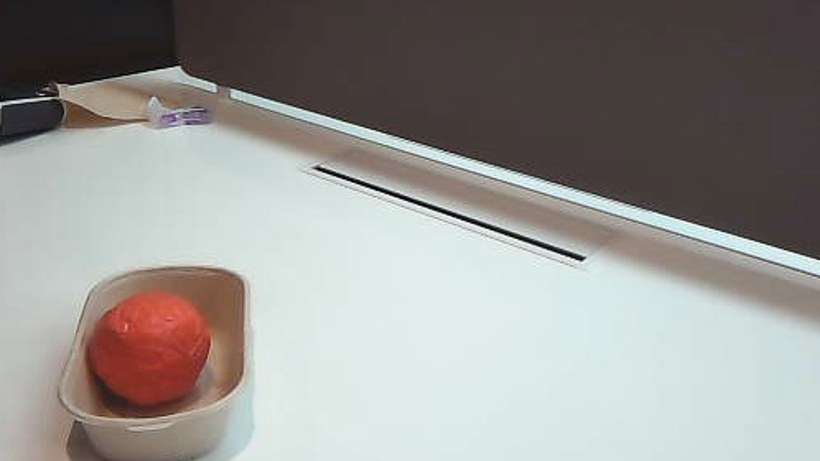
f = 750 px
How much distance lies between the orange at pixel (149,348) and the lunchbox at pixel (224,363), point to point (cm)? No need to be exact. 9 cm
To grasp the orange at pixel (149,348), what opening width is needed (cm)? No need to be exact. 7 cm
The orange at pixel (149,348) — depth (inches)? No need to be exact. 19 in
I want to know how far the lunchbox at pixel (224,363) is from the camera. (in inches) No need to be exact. 22 in
